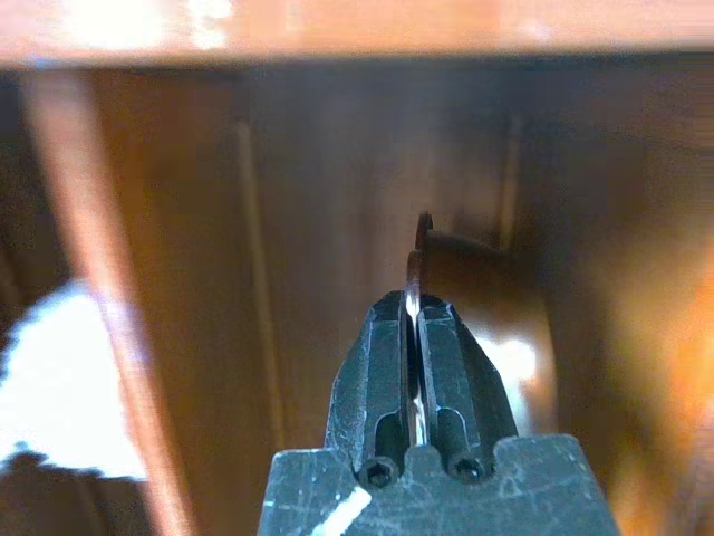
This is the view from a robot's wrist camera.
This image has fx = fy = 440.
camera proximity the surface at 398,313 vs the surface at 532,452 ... surface at 532,452
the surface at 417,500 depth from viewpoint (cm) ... 5.8
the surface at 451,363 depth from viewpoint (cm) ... 7.9
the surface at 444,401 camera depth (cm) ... 7.2
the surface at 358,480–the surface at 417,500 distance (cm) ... 0.9
